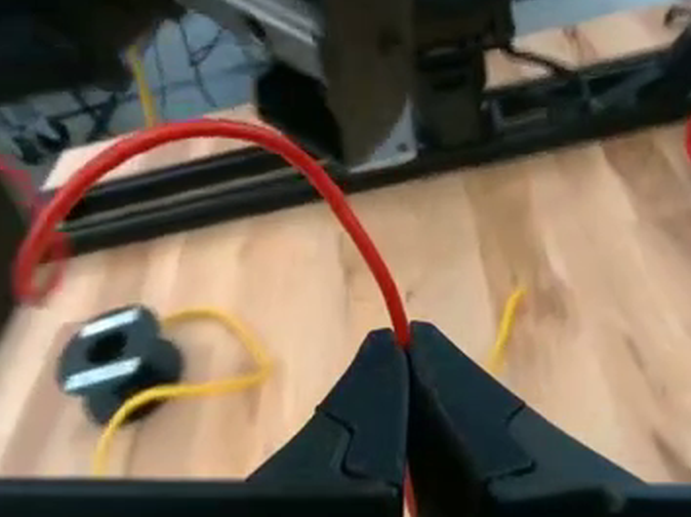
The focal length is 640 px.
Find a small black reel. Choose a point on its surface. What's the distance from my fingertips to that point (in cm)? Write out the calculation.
Where the fingertips would meet: at (407, 356), depth ≈ 11.0 cm
Small black reel: at (120, 359), depth ≈ 36.6 cm
Forward = object depth - fingertip depth = 36.6 - 11.0 = 25.6 cm
Right of the fingertips ≈ -14.3 cm
Down from the fingertips ≈ 4.7 cm
Distance = √(forward² + right² + down²) = √(25.6² + (-14.3)² + 4.7²) = 29.7 cm
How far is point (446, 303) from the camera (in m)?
0.376
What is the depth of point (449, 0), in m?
0.376
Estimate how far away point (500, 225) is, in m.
0.412
